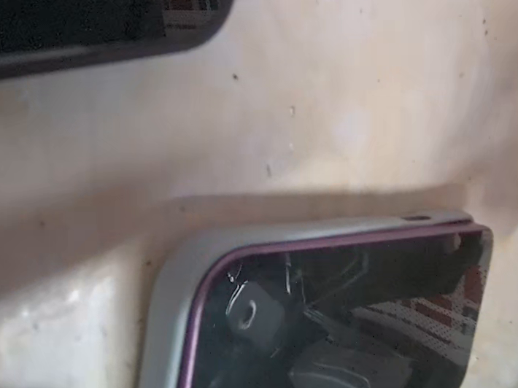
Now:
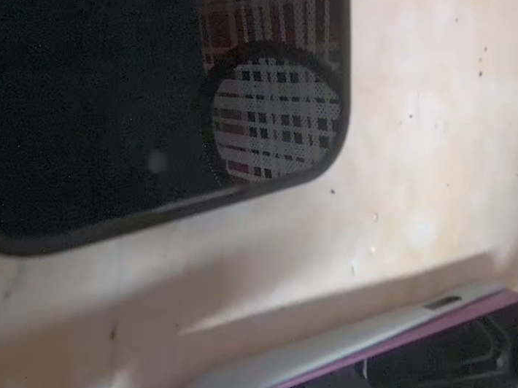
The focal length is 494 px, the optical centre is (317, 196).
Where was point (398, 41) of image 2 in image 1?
out of view
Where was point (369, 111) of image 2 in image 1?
out of view
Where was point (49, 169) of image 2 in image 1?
out of view
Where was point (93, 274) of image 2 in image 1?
out of view
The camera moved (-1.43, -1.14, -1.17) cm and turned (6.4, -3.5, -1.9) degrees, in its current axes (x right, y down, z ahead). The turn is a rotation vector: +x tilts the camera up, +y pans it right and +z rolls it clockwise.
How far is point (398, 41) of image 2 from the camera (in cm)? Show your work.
In image 1: out of view, so can't triangulate
Depth by eye ≈ 12.9 cm
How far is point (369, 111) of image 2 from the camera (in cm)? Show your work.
In image 1: out of view, so can't triangulate
Depth by eye ≈ 12.6 cm
